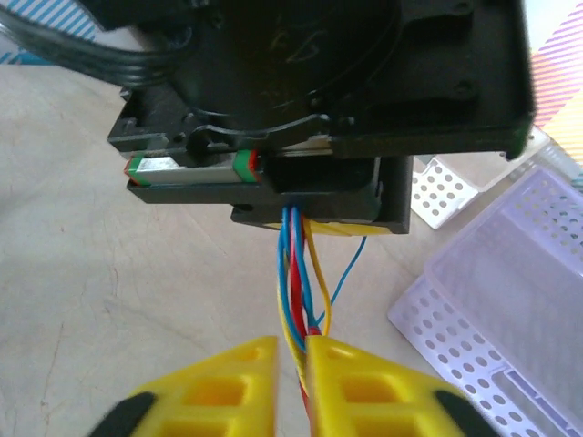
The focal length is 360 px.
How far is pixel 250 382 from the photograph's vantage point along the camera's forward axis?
69mm

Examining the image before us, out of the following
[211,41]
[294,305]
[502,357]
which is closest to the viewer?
[211,41]

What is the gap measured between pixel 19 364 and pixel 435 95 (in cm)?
28.2

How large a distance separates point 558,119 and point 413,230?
12.98 inches

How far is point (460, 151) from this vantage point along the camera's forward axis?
6.5 cm

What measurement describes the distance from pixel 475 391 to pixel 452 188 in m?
0.213

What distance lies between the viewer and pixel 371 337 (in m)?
0.322

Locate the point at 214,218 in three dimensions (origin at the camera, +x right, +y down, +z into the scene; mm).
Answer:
(-72, -2, 354)

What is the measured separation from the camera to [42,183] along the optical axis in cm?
31.9

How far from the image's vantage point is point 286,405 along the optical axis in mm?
262

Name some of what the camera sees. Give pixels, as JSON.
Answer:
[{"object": "cables", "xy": [300, 260]}]

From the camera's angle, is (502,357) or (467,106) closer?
(467,106)

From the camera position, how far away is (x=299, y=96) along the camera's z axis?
67 mm

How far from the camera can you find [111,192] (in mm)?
336

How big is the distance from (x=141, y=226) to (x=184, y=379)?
0.910 ft

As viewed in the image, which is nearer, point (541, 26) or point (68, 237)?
point (68, 237)

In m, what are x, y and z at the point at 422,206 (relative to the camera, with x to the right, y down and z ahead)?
(0.168, -0.017, 0.446)

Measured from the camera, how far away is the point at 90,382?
23.4 cm
